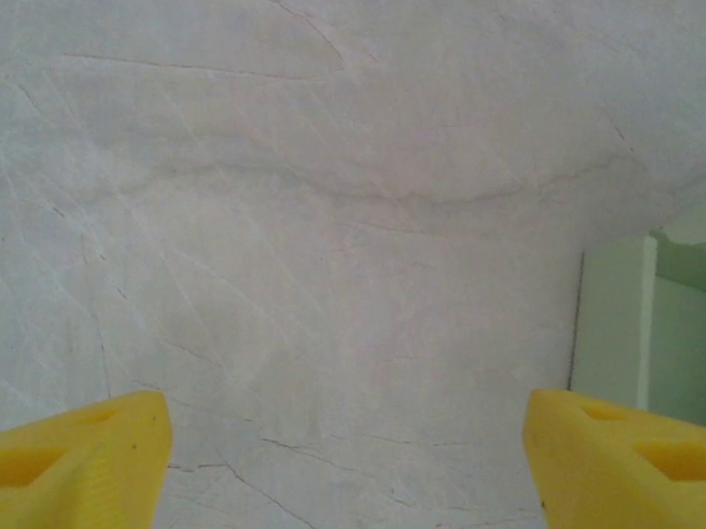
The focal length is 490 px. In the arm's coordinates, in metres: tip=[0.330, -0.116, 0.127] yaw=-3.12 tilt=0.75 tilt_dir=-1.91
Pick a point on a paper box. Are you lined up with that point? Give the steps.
Paper box: pixel (685, 355)
Spot straight below the gripper: (260, 383)
Offset right in the image ≈ 0.215 m
Offset up in the image ≈ 0.007 m
Image right, in the arm's axes = (cos(yaw), sin(yaw)) = (cos(-3.12), sin(-3.12)) = (-1.000, -0.022)
Image up, in the arm's axes = (-sin(yaw), cos(yaw)) = (0.022, -1.000)
Move = offset right · image right + offset up · image up = 0.215 · (-1.000, -0.022) + 0.007 · (0.022, -1.000) = (-0.215, -0.012) m
New position = tip + move = (0.330, -0.116) + (-0.215, -0.012) = (0.115, -0.128) m
Distance to move = √((-0.215)² + (-0.012)²) = 0.215 m
Lined up (within 0.02 m)? 0.215 ≥ 0.02, so no
